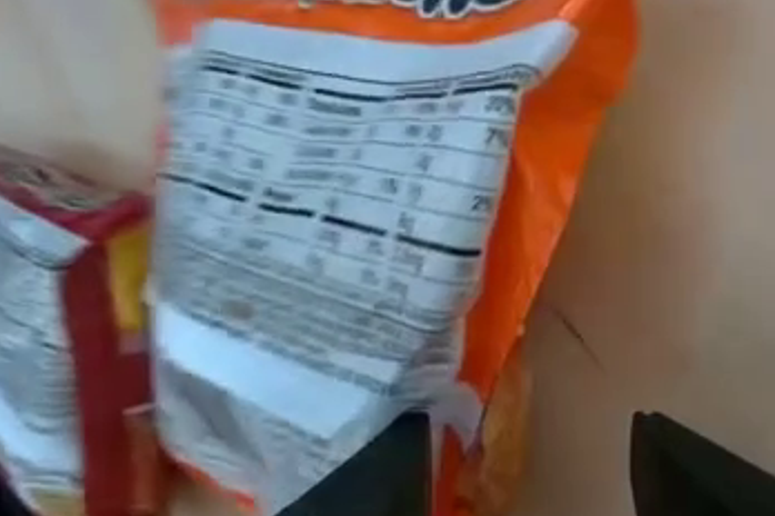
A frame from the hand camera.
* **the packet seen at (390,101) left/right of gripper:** Left.
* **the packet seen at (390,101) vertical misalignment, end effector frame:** Up 0.05 metres.
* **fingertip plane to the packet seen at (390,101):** 0.02 metres.
